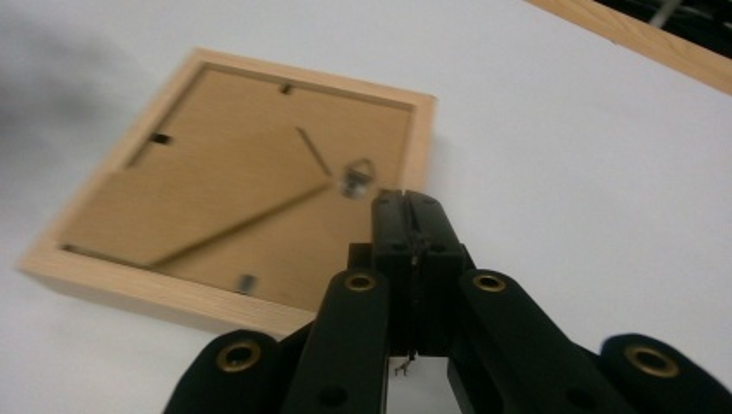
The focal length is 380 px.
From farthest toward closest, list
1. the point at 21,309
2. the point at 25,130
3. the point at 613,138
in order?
the point at 613,138
the point at 25,130
the point at 21,309

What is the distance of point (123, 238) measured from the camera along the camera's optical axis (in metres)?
0.120

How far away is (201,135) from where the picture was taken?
15.3cm

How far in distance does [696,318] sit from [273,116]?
0.198 meters

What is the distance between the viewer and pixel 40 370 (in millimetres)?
126

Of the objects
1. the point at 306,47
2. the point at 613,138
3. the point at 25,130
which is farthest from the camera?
the point at 306,47

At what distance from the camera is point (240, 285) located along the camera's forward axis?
0.390ft

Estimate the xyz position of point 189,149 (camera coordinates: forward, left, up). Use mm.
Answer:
(146, 69, 22)

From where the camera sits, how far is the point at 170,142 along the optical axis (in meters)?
0.151

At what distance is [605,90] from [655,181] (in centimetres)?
7.3

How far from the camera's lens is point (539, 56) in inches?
9.92

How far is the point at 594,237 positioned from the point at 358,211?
0.116m

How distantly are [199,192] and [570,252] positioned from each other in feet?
0.516

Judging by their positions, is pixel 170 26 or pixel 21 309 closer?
pixel 21 309

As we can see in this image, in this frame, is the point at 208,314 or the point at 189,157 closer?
the point at 208,314

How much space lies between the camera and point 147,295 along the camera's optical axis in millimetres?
113

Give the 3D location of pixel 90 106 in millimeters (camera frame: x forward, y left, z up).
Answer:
(195, 144, 53)

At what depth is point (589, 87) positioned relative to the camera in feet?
0.778

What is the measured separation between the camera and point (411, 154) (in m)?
0.156

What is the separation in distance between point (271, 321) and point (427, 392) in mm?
62

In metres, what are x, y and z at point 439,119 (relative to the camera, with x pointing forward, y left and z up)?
(0.210, -0.041, 0.048)

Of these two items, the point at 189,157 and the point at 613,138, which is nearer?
the point at 189,157

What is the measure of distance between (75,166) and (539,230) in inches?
8.57
